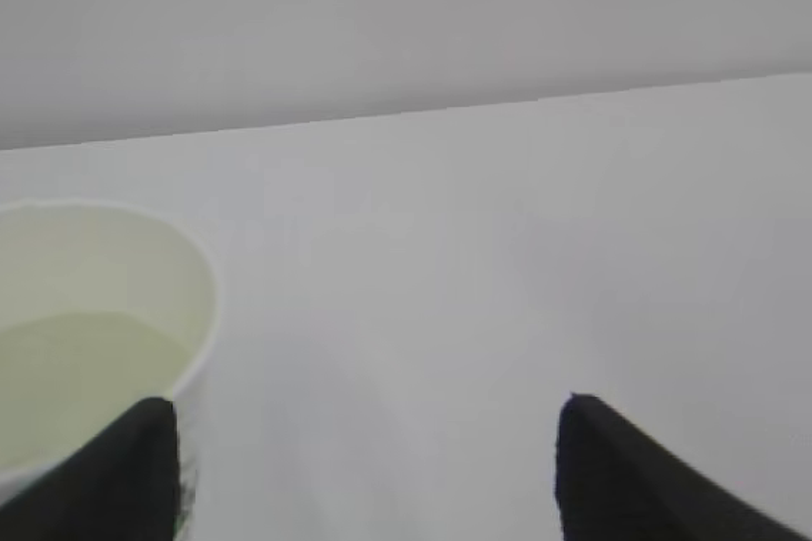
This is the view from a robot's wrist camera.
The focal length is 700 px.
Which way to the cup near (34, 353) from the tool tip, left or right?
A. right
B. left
B.
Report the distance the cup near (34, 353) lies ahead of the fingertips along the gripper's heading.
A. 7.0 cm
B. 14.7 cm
A.
